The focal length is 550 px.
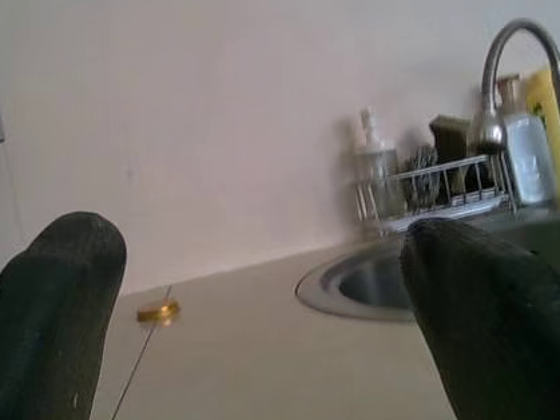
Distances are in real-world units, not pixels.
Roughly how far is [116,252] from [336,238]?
2.436ft

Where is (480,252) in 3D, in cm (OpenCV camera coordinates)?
(2.9, 0.6, 8.3)

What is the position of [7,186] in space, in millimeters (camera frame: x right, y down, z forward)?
(-394, -33, 755)

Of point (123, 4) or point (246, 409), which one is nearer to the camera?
point (246, 409)

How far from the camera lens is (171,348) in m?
0.464

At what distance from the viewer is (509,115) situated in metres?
0.808

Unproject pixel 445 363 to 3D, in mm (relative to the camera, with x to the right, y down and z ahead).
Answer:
(26, 25, 92)

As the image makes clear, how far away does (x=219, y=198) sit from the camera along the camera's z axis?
0.806m

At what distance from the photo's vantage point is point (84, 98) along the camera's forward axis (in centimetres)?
77.5

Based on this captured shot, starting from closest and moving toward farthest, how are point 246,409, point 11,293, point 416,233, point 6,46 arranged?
point 11,293 < point 416,233 < point 246,409 < point 6,46

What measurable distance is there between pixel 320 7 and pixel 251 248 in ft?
1.243

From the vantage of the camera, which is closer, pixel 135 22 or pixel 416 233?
pixel 416 233

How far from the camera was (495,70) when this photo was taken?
24.84 inches

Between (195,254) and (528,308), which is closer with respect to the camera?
(528,308)

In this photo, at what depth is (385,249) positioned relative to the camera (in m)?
0.713

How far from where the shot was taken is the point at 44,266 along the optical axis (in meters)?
0.073

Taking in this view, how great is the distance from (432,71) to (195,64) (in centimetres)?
36.1

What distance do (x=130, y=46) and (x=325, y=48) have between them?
294 mm

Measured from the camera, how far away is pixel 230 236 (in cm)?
80.9

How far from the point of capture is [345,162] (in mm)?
830

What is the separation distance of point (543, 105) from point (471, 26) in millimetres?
160

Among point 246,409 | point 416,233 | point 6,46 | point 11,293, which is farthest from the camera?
point 6,46

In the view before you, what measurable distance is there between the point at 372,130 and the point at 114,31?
406mm
